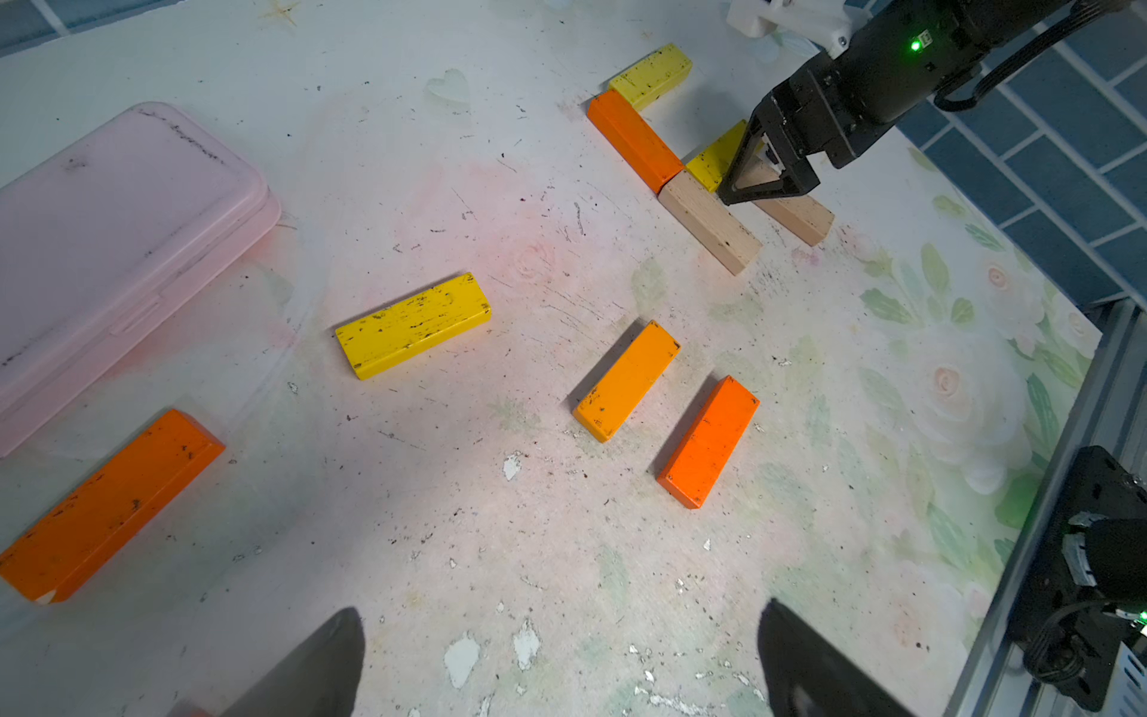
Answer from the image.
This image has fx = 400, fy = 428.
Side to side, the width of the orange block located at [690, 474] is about 3.2 cm.
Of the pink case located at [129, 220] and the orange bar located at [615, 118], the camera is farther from the orange bar.
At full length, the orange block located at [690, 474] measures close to 8.9 cm.
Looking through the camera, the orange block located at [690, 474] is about 25.7 cm away.
